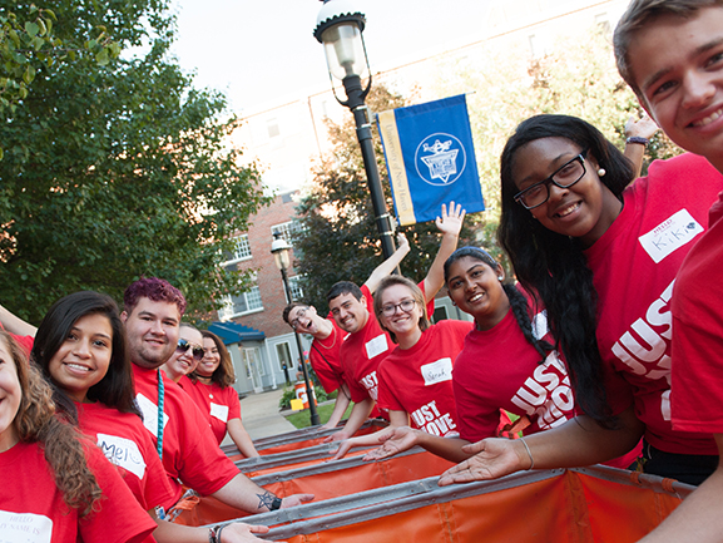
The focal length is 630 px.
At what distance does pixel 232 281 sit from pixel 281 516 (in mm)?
12094

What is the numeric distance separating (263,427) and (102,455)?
535 inches

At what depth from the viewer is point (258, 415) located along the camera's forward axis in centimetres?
2001

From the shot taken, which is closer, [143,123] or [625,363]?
[625,363]

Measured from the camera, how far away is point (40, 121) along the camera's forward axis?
10566 mm

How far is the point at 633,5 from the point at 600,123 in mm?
21796

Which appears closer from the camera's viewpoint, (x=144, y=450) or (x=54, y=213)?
(x=144, y=450)

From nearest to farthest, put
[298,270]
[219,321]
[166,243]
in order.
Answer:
[166,243] → [298,270] → [219,321]

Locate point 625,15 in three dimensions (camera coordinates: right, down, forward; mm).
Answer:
(585, -566, 1408)

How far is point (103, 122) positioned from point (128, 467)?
10.2m

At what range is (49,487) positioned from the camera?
212 cm

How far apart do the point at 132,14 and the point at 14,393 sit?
12.8m

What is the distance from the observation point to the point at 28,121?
1077 cm

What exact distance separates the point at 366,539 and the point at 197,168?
12514mm

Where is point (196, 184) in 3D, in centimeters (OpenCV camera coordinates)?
(-376, -196, 1406)

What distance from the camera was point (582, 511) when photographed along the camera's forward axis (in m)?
2.61

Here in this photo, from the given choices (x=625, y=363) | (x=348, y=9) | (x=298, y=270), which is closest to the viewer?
(x=625, y=363)

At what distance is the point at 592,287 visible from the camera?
7.09 ft

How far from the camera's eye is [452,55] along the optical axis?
24.6m

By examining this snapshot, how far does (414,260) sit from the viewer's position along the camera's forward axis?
62.9ft

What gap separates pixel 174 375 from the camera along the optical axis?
16.6 ft

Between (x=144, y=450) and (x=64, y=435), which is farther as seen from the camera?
(x=144, y=450)

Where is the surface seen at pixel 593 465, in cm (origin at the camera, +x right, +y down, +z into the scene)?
(92, 77, 252)
